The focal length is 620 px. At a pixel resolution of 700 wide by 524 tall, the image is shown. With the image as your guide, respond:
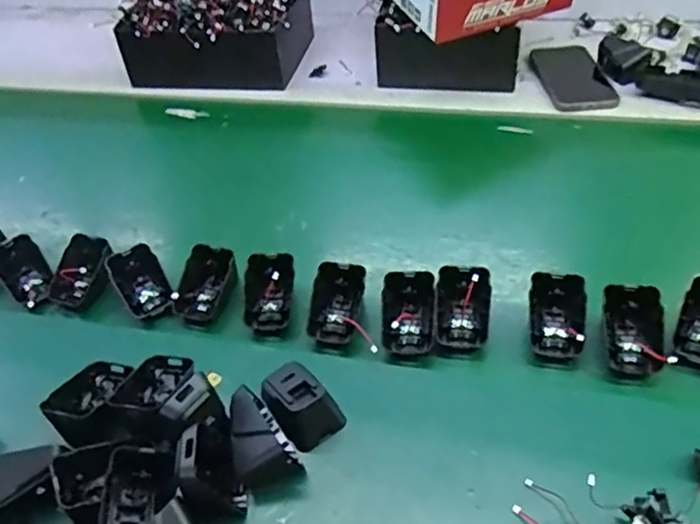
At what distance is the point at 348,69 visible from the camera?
87.7cm

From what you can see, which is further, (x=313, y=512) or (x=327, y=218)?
(x=327, y=218)

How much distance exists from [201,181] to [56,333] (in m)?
0.306

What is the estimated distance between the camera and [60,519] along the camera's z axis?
43.9 centimetres

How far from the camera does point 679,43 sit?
83.6cm

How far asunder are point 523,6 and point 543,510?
0.558 metres

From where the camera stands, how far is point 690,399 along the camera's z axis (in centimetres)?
46.4

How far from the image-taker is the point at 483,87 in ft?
2.541

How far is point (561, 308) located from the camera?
0.511m

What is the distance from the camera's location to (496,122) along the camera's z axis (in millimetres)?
731

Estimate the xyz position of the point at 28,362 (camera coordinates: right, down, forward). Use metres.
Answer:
(-0.296, 0.092, 0.570)

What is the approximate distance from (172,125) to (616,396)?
2.095 feet

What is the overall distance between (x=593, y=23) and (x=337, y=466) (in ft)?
2.533

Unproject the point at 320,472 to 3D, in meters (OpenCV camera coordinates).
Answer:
(-0.021, 0.151, 0.444)

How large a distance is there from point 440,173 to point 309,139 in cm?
17.2

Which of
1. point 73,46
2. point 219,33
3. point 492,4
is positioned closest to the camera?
point 492,4

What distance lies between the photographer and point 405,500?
1.381 feet

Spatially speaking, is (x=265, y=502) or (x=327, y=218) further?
(x=327, y=218)

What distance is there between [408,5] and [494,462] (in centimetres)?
54.0

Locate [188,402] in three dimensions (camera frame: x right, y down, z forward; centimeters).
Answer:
(-10.9, 9.6, 42.0)

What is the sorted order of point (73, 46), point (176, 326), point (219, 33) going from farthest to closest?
point (73, 46) → point (219, 33) → point (176, 326)

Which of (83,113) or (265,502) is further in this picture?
(83,113)

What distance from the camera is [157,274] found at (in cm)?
58.2
